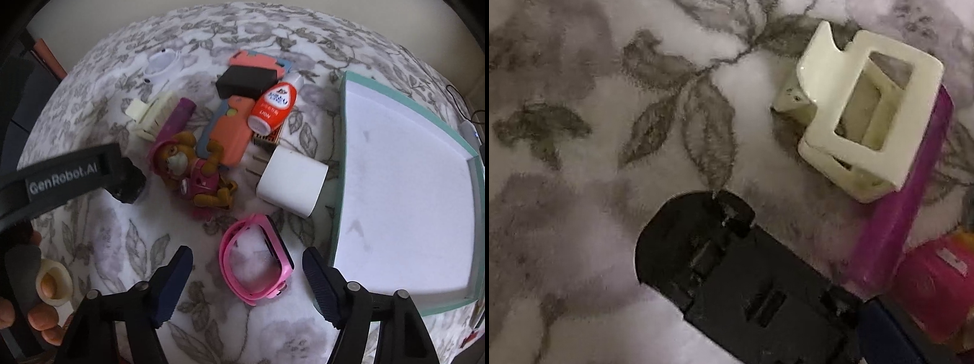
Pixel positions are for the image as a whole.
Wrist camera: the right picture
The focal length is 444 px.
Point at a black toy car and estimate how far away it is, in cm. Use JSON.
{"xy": [747, 296], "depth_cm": 11.9}
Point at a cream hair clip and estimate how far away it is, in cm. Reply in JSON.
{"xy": [865, 119], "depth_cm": 15.5}
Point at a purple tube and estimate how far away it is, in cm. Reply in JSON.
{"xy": [901, 202], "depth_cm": 13.6}
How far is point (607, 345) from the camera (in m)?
0.137
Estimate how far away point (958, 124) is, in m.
0.156
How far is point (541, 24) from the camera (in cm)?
16.5
